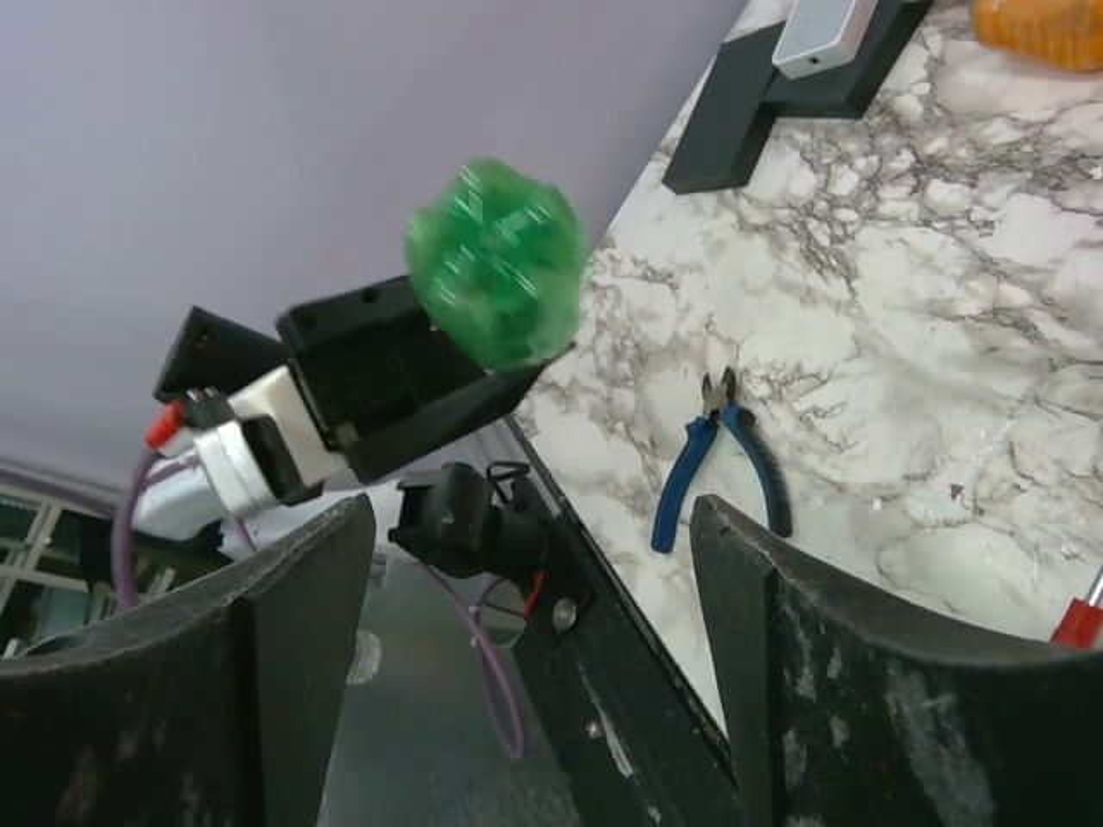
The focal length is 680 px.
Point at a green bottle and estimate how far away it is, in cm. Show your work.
Pixel: (495, 254)
Edges: (440, 198), (573, 336)
Span in the image = √((573 − 440)² + (336 − 198)²) = 192 px
Real span ≈ 6.4 cm
Distance from the camera = focal length × real span ÷ span in the image = 680 × 6.4 ÷ 192 = 22.7 cm
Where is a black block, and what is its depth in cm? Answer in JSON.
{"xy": [729, 124], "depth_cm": 62.6}
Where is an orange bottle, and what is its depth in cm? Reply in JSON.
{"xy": [1059, 33], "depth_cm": 38.5}
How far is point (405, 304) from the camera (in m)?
0.335
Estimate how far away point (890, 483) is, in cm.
40.8
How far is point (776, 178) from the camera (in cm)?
58.7
